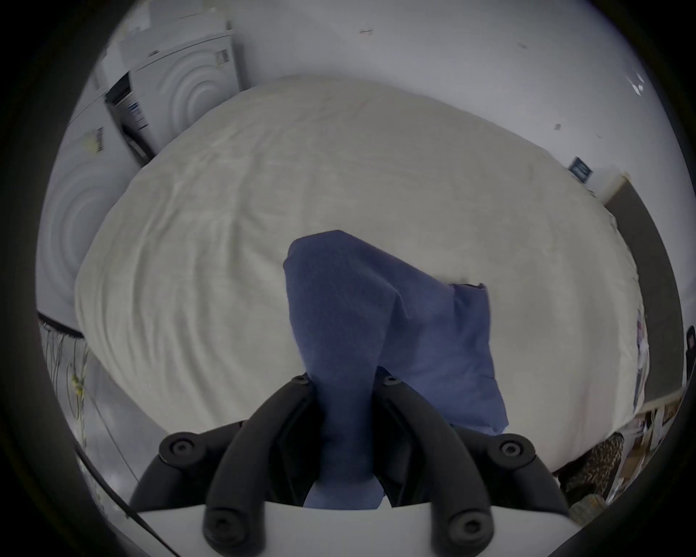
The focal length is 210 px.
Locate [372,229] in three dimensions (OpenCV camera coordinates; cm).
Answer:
(3.0, -6.5, 26.0)

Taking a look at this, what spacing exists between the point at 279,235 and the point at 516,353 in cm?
35.0

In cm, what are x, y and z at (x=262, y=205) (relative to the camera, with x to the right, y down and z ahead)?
(-12.3, -10.7, 26.7)

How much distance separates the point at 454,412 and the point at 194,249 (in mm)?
384

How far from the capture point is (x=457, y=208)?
286 mm

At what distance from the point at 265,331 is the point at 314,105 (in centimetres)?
58.6

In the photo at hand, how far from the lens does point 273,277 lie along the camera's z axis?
0.225 m

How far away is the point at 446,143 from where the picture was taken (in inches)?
14.97

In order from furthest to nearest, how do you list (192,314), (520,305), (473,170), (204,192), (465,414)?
1. (473,170)
2. (204,192)
3. (520,305)
4. (192,314)
5. (465,414)

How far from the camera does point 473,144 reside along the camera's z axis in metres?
0.405

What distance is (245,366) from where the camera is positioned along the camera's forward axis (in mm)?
185

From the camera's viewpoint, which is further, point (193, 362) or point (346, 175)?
point (346, 175)

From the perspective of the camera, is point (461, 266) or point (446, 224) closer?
point (461, 266)

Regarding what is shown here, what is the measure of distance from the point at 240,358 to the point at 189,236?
7.71 inches

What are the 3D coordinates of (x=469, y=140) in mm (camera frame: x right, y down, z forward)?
(332, -379, 413)

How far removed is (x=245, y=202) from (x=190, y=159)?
0.859 ft

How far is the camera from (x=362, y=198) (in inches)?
11.05

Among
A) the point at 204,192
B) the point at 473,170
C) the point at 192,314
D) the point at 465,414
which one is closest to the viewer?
the point at 465,414

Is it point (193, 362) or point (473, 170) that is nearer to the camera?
point (193, 362)

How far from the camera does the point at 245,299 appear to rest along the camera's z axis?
0.213 m

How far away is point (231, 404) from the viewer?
0.167 m

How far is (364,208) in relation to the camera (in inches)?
10.75

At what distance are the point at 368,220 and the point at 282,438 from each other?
0.254 meters
